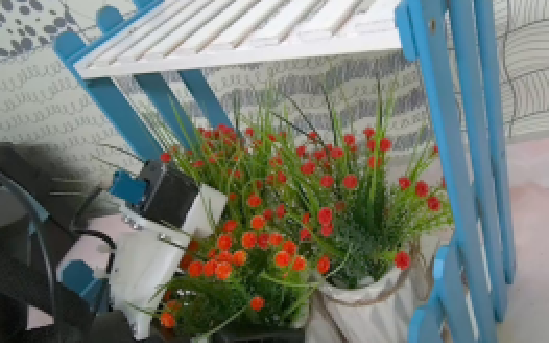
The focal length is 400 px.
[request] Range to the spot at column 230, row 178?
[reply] 35.9 cm
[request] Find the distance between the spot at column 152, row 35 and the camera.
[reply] 30.9 cm
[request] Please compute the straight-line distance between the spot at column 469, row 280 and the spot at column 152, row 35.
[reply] 26.6 cm
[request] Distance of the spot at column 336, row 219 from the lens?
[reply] 28.4 cm
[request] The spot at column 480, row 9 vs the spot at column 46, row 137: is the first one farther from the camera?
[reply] no
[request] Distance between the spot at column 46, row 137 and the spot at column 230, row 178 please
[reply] 51.2 cm
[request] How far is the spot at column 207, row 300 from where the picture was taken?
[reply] 26.0 cm
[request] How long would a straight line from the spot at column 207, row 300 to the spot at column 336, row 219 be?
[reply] 9.8 cm
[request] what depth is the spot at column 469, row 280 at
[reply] 23.2 cm
